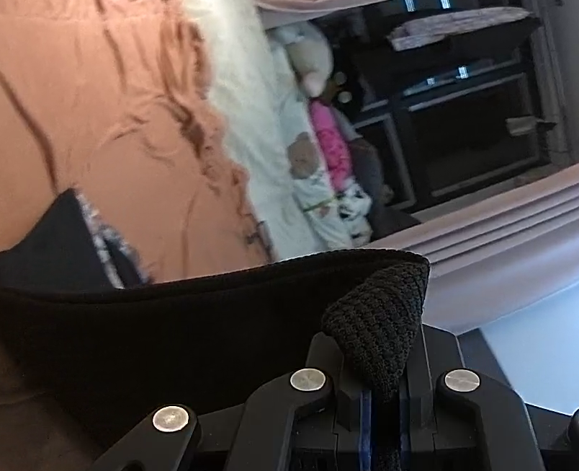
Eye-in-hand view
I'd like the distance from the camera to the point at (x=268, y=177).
The point at (x=268, y=177) is at a depth of 1.46 meters.
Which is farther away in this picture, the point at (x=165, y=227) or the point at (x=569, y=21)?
Of the point at (x=165, y=227) and the point at (x=569, y=21), the one with the larger depth is the point at (x=569, y=21).
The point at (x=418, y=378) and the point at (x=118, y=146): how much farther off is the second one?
Compared with the point at (x=418, y=378), the point at (x=118, y=146) is farther from the lens by 0.57 meters.
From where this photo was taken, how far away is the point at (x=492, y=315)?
From the viewpoint of this photo, the point at (x=492, y=315) is 2.23 meters away.
